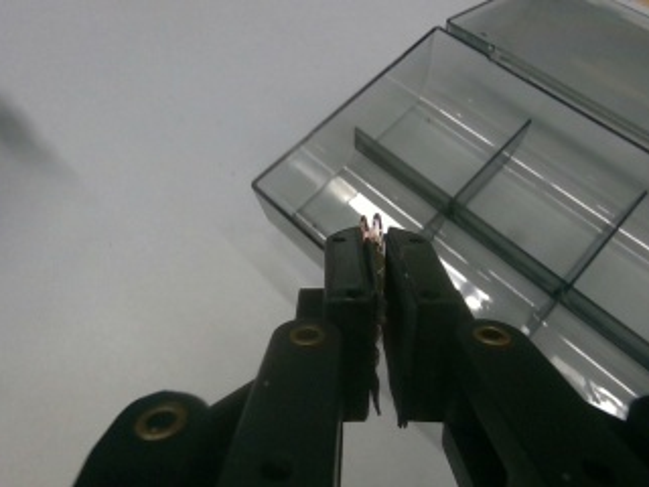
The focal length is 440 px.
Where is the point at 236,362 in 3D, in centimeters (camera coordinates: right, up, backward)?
(-4.0, -5.4, -20.0)

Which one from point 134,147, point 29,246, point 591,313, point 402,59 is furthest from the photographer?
point 134,147

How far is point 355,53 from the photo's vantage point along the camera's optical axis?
10.61 inches

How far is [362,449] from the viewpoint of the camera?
0.18m

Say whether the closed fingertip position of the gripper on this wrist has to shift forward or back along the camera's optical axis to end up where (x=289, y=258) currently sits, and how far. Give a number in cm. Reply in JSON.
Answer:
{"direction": "forward", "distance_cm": 10.6}

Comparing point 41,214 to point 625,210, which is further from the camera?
point 41,214

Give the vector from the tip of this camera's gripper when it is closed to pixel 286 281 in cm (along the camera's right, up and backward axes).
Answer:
(-2.8, -1.2, -10.1)

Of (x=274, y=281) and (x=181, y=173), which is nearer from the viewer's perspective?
(x=274, y=281)

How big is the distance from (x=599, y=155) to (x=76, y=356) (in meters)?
0.27

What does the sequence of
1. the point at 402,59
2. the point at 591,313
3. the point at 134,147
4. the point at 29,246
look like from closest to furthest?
the point at 591,313
the point at 402,59
the point at 29,246
the point at 134,147

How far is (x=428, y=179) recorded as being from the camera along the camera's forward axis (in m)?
0.23

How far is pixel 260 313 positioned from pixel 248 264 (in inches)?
1.02

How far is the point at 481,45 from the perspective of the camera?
0.21m

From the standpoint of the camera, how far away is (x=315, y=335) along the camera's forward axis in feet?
0.24

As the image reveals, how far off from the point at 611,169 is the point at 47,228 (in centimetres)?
29.2

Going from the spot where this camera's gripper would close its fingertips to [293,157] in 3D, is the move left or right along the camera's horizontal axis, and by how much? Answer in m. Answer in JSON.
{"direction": "left", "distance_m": 0.024}

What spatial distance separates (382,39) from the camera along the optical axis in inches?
10.73

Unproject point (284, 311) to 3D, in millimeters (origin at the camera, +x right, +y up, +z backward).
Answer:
(-18, -32, -207)

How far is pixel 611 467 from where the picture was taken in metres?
0.05

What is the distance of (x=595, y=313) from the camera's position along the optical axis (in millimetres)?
180

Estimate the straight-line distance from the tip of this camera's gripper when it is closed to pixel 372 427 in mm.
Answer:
101

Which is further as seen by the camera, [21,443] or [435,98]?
[435,98]

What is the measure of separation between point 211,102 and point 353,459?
0.681ft

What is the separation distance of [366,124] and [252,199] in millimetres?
70

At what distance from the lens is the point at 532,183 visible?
22.2 centimetres

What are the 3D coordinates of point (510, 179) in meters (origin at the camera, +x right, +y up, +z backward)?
(0.095, 0.033, -0.224)

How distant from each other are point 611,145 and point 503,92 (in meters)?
0.06
